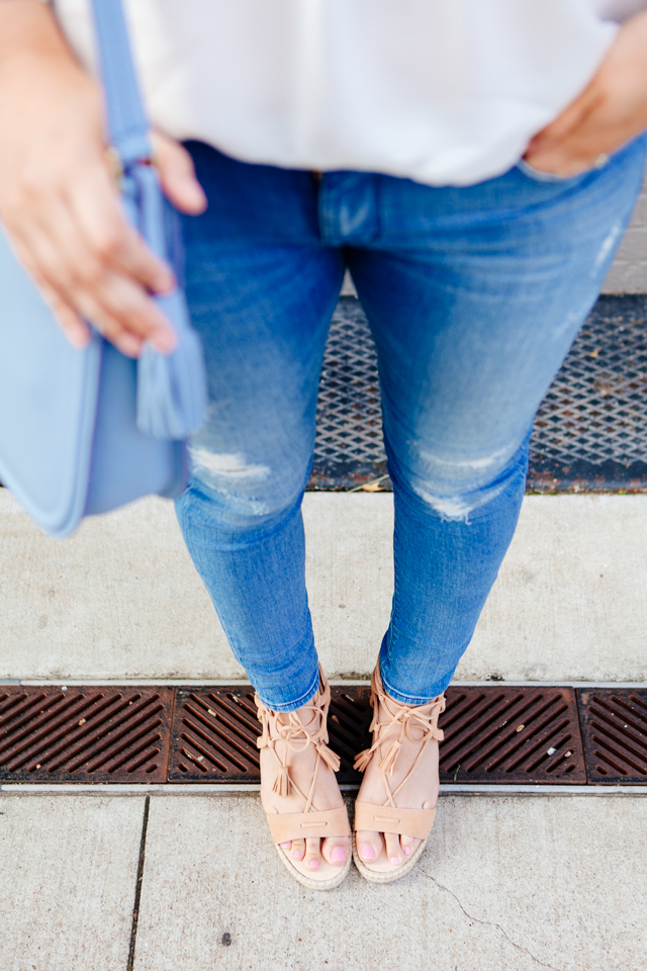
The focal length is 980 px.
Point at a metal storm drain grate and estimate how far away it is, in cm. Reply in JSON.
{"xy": [238, 730], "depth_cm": 105.5}
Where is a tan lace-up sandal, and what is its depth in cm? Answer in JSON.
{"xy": [391, 741], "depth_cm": 95.7}
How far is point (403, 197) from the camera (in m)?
0.578
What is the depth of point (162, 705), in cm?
107.7
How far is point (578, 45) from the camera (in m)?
0.532
